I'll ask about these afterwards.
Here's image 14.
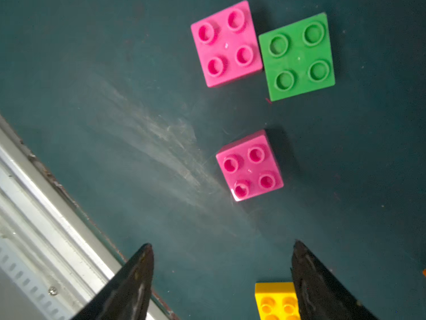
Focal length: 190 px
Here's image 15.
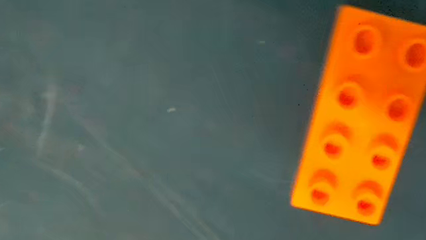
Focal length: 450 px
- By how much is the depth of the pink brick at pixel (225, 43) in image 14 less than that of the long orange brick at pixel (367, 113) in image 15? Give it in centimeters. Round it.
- 4 centimeters
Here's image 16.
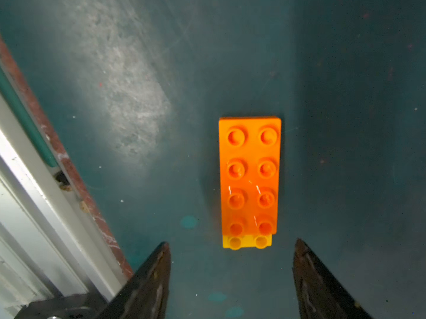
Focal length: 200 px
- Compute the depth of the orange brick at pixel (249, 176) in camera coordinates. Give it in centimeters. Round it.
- 11 centimeters
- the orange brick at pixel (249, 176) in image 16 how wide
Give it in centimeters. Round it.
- 3 centimeters
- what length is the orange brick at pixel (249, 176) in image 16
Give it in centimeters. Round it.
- 7 centimeters
